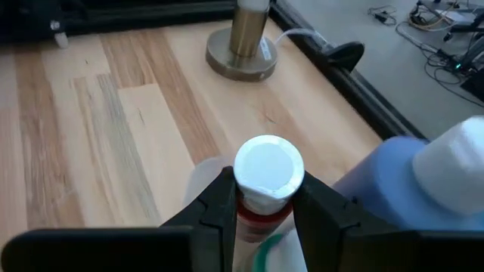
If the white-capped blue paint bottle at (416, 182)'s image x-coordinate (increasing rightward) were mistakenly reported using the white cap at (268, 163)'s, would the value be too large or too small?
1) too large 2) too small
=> 2
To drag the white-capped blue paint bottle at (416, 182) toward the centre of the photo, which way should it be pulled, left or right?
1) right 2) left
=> 2
